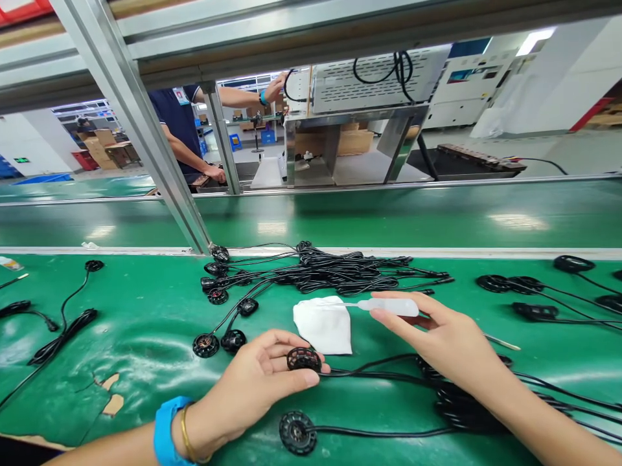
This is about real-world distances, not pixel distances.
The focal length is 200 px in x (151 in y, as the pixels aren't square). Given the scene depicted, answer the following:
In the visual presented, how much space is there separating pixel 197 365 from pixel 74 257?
0.578 m

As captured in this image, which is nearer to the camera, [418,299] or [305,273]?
[418,299]

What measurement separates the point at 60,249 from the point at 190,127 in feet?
3.215

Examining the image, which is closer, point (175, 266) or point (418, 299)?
point (418, 299)

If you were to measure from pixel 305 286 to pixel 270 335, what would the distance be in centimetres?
15.4

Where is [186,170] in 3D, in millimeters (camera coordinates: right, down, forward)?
(-743, -511, 1075)

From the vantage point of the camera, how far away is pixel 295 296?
394mm

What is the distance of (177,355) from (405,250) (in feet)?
1.703

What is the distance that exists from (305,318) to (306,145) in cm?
121.9

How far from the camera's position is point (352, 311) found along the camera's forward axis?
0.376 meters

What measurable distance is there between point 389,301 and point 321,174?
0.864 m

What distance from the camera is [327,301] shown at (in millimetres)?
374

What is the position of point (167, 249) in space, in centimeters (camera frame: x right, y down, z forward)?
(-38.4, 6.3, 47.0)

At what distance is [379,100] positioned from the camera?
68.8 cm

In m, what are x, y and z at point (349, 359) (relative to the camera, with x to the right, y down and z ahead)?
(0.048, 0.235, 0.314)

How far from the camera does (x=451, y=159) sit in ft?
4.257

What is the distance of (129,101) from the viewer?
204 mm

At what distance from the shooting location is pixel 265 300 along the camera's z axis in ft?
1.216

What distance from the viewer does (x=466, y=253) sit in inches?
21.90

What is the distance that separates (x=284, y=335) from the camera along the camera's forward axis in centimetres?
26.1
